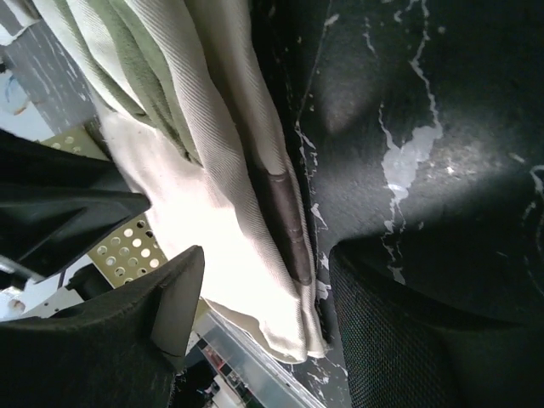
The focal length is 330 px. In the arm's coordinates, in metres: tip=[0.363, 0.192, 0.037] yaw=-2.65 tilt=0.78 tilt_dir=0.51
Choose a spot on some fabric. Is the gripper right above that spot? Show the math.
Fabric: at (18, 14)
Going straight down, the gripper lands at: (267, 251)
Offset right in the picture ≈ -0.309 m
Offset up in the picture ≈ 0.016 m
Picture right, in the arm's axes = (cos(yaw), sin(yaw)) = (cos(-2.65), sin(-2.65)) = (-0.882, -0.472)
Picture up, in the arm's axes = (-sin(yaw), cos(yaw)) = (0.472, -0.882)
Move = offset right × picture right + offset up × picture up = -0.309 × (-0.882, -0.472) + 0.016 × (0.472, -0.882) = (0.280, 0.132) m
Target = tip + move = (0.363, 0.192) + (0.280, 0.132) = (0.643, 0.324) m
Distance to move = √(0.280² + 0.132²) = 0.310 m
Lined up (within 0.02 m)? 0.310 ≥ 0.02, so no
